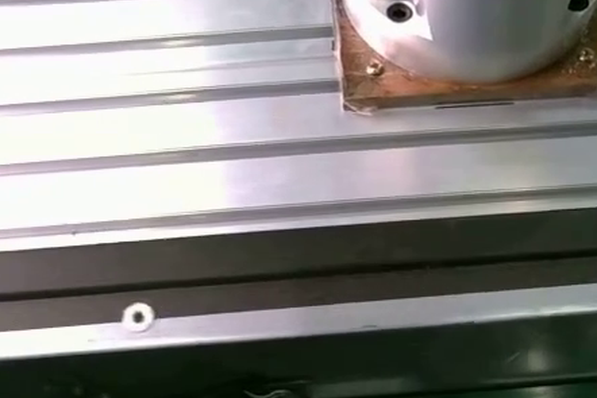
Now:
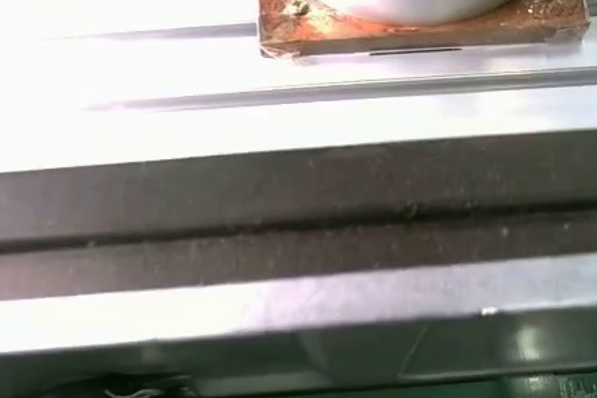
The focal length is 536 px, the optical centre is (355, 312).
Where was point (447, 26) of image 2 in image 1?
[503, 84]
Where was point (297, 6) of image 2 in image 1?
[375, 67]
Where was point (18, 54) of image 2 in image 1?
[133, 108]
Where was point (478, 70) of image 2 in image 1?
[529, 121]
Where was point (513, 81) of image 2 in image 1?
[560, 130]
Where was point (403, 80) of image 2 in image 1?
[465, 129]
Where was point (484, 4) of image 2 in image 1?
[535, 66]
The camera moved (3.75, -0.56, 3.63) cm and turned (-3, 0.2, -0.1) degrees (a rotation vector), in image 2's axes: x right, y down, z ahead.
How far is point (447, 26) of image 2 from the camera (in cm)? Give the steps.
Same point in image 1: (503, 84)
Lens distortion: small
Corrected for the turn = (503, 84) rotated by (3, -0.2, 0.1) degrees = (505, 51)
Parallax in x = 505 − 447 = 58 px
Pixels from centre = 505 − 355 = 150 px
Depth = (focal length × move right − pixels from centre × move ahead) ÷ parallax = (536 × 3.75 − 150 × 3.63) ÷ 58 = (2010 − 544.5) ÷ 58 = 1465.5 ÷ 58 = 25.3 cm
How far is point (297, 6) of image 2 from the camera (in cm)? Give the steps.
Same point in image 1: (375, 67)
Lens distortion: small
Corrected for the turn = (375, 67) rotated by (3, -0.2, 0.1) degrees = (374, 32)
Parallax in x = 374 − 297 = 77 px
Pixels from centre = 374 − 355 = 19 px
Depth = (focal length × move right − pixels from centre × move ahead) ÷ parallax = (536 × 3.75 − 19 × 3.63) ÷ 77 = (2010 − 68.97) ÷ 77 = 1941.03 ÷ 77 = 25.2 cm
